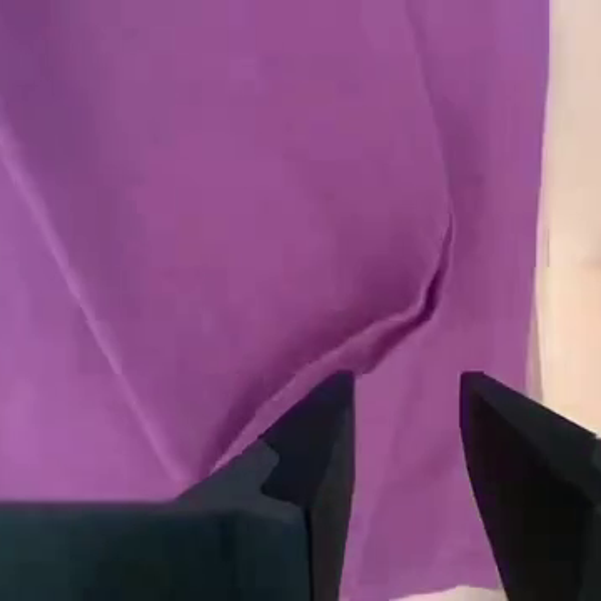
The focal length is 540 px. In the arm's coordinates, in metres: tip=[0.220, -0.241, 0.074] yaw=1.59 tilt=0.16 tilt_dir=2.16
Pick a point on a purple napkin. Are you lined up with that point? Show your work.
Purple napkin: at (182, 201)
Spot straight below the gripper: (361, 295)
Gap right in the image ≈ -0.059 m
Gap up in the image ≈ 0.034 m
Image right, in the arm's axes = (cos(yaw), sin(yaw)) = (cos(1.59), sin(1.59)) = (-0.019, 1.000)
Image up, in the arm's axes = (-sin(yaw), cos(yaw)) = (-1.000, -0.019)
Move = gap right * image right + gap up * image up = -0.059 * (-0.019, 1.000) + 0.034 * (-1.000, -0.019) = (-0.033, -0.060) m
Target = tip + move = (0.220, -0.241) + (-0.033, -0.060) = (0.187, -0.301) m
Distance to move = sqrt((-0.033)^2 + (-0.060)^2) = 0.068 m
Lined up (within 0.02 m)? 0.068 >= 0.02, so no
